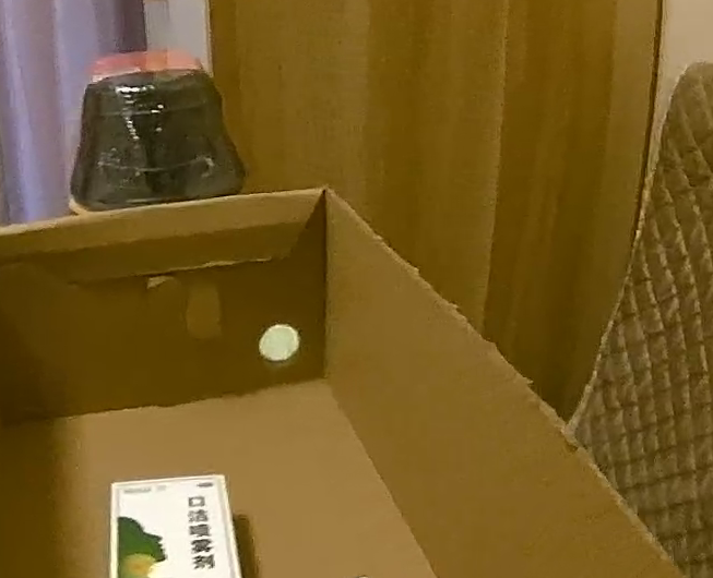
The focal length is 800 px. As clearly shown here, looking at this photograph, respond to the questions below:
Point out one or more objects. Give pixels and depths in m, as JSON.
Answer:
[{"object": "single cardboard box", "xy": [524, 418], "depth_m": 0.282}]

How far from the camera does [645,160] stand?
0.93 metres

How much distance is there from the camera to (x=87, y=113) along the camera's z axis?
1.797 ft

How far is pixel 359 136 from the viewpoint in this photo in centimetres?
81.2

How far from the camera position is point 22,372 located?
44.9cm

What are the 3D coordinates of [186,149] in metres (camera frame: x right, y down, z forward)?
(-0.113, -0.097, 0.546)

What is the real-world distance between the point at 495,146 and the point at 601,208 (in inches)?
6.66

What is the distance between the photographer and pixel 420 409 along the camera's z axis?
1.234ft

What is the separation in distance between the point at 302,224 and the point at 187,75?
0.547ft

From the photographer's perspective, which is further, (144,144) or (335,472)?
(144,144)

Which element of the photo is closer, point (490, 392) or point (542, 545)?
point (542, 545)

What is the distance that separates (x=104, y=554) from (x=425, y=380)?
178 millimetres

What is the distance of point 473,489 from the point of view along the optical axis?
330 millimetres

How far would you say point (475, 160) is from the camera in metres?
0.86

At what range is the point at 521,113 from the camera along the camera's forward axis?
33.73 inches

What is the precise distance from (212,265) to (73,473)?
142 mm

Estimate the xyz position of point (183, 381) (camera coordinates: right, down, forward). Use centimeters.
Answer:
(-10.5, 5.6, 48.7)

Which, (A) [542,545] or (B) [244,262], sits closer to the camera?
(A) [542,545]
